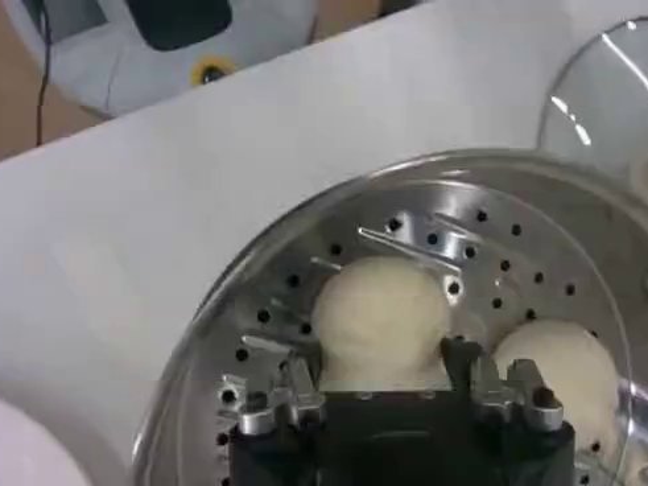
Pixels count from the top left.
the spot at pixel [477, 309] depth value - 246 mm.
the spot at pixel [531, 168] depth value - 180 mm.
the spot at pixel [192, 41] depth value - 827 mm.
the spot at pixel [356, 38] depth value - 389 mm.
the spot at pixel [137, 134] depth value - 367 mm.
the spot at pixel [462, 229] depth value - 243 mm.
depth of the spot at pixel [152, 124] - 368 mm.
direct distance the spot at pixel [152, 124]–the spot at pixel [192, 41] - 546 mm.
